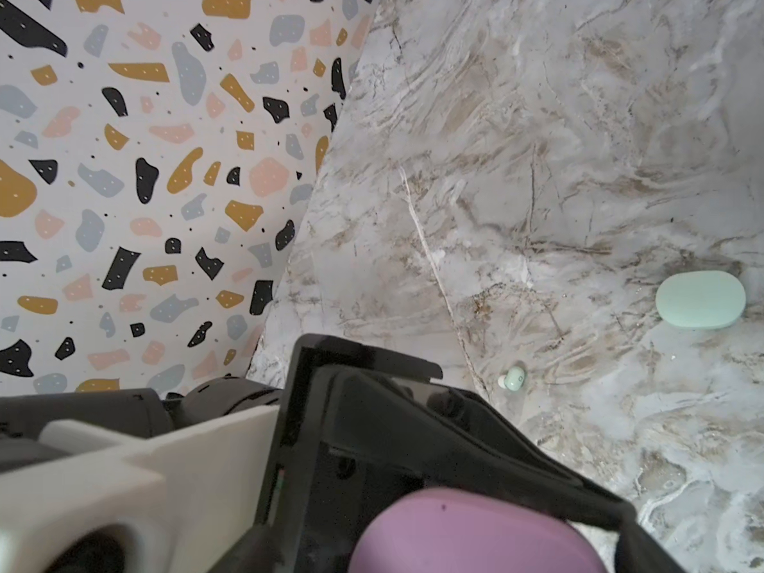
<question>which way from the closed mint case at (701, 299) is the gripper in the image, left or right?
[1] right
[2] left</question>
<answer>[2]</answer>
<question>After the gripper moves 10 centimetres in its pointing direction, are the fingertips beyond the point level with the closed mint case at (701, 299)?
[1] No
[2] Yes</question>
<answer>[1]</answer>
